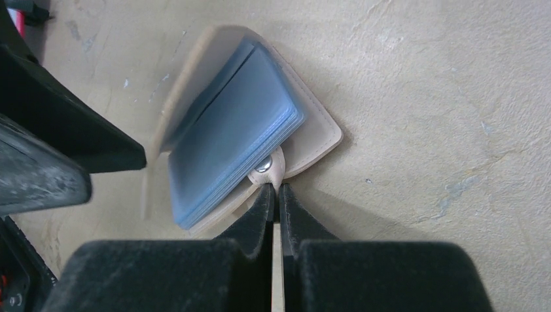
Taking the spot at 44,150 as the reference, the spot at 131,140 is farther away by 5.2 centimeters.
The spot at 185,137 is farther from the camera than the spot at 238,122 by 3.3 centimeters.
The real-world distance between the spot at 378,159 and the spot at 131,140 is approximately 12.7 centimeters.
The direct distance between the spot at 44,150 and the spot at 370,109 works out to 13.4 centimeters.
